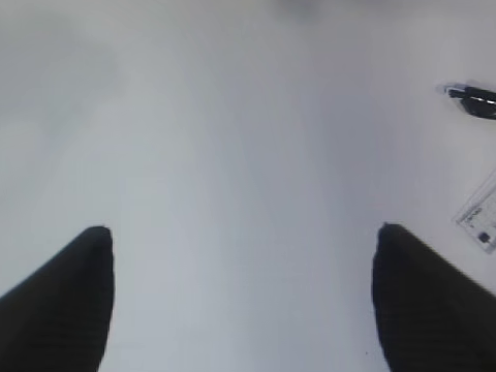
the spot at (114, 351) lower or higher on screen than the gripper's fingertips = lower
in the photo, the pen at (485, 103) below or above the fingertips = above
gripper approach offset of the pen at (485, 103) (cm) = 18.1
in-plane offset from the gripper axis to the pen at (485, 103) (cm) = 14.2 to the right; 2.0 down
